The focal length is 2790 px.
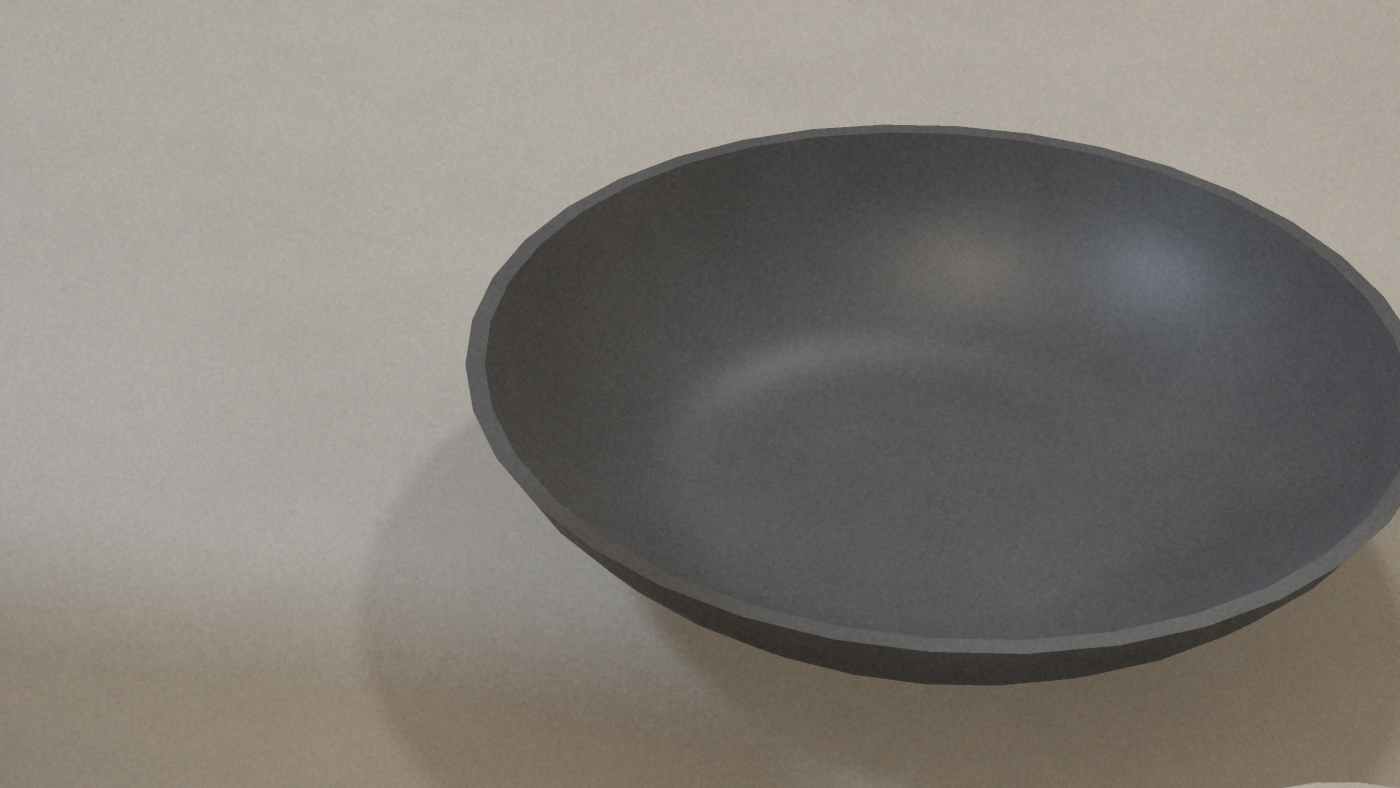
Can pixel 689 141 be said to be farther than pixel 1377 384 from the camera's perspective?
Yes

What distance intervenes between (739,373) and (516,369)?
0.164 feet

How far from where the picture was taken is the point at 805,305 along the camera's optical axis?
0.494 m

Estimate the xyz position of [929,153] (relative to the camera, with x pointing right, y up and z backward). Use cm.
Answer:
(4.1, 4.3, -50.3)

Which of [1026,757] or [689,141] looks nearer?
[1026,757]

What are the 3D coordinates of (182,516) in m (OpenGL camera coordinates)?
(-0.084, -0.020, -0.456)

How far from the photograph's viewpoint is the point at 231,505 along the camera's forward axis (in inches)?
18.05

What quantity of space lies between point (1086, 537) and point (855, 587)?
1.58 inches

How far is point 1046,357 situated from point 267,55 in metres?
0.196

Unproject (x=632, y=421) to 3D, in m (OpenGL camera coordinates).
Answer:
(-0.011, -0.005, -0.464)

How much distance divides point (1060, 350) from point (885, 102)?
0.108 meters

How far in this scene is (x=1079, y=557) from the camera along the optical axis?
44.4 cm

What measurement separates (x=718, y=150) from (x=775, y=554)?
8.7cm

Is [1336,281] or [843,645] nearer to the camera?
[843,645]

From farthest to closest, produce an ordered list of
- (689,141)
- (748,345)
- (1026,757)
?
(689,141)
(748,345)
(1026,757)

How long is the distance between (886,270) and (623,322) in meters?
0.053

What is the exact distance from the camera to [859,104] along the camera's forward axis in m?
0.579

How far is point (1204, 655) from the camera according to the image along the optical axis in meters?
0.430

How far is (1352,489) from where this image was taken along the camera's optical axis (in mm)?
430

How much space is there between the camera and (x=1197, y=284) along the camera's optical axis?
48.4 centimetres

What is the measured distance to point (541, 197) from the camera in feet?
1.787

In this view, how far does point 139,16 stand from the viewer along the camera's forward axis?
608mm

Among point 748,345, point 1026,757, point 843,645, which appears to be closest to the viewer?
point 843,645
